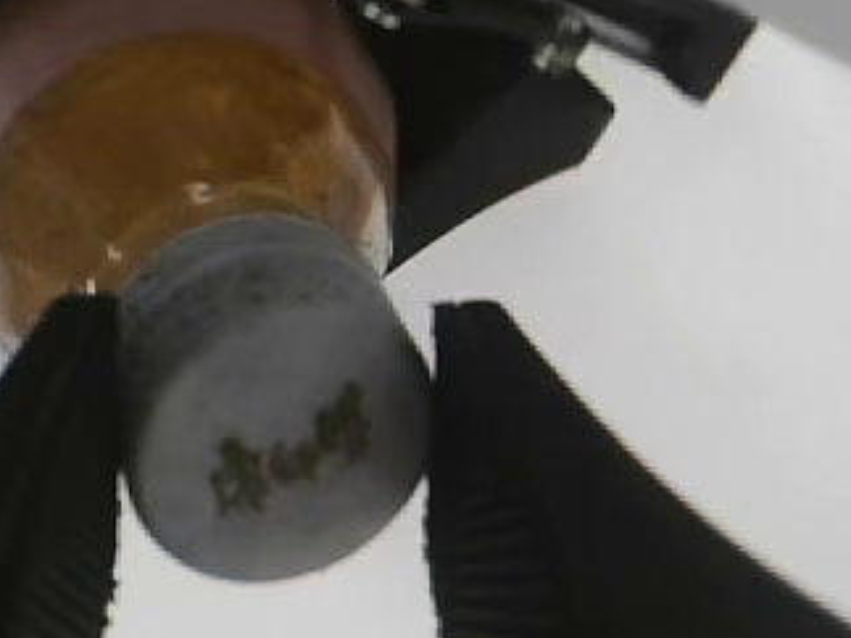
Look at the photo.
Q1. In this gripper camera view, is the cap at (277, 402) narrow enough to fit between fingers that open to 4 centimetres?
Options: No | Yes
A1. Yes

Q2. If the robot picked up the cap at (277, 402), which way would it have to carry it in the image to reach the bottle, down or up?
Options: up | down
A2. up

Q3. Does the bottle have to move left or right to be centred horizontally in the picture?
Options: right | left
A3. right

